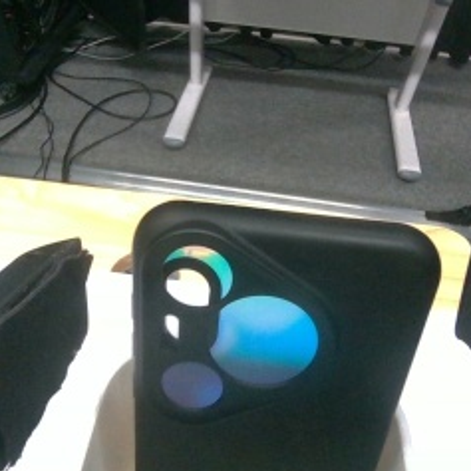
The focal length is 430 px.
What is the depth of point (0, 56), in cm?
132.2
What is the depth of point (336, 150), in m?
1.435
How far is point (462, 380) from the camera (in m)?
0.246
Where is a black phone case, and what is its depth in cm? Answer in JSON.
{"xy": [285, 348], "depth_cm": 11.5}
